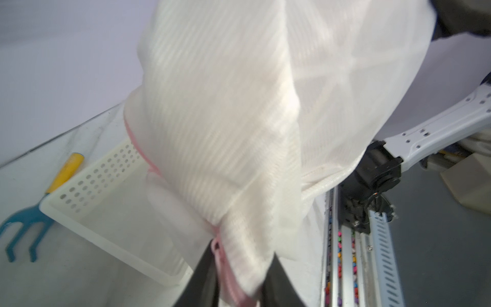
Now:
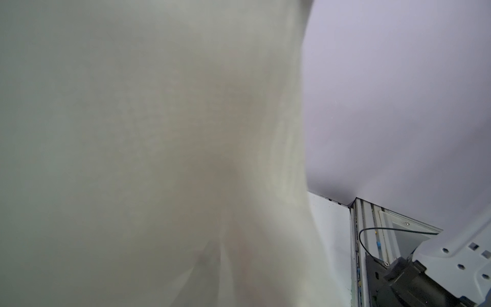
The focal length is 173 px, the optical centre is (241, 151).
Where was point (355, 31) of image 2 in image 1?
out of view
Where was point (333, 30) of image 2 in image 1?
out of view
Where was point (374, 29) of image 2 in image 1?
out of view
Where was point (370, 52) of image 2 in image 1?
out of view
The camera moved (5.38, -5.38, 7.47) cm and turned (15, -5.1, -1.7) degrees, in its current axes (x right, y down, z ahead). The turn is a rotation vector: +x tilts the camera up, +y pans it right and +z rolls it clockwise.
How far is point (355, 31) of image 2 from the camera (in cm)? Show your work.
Match in image 1: out of view, so can't triangulate
Depth: about 41.5 cm
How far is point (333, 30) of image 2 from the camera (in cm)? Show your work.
Match in image 1: out of view, so can't triangulate
Depth: about 43.2 cm
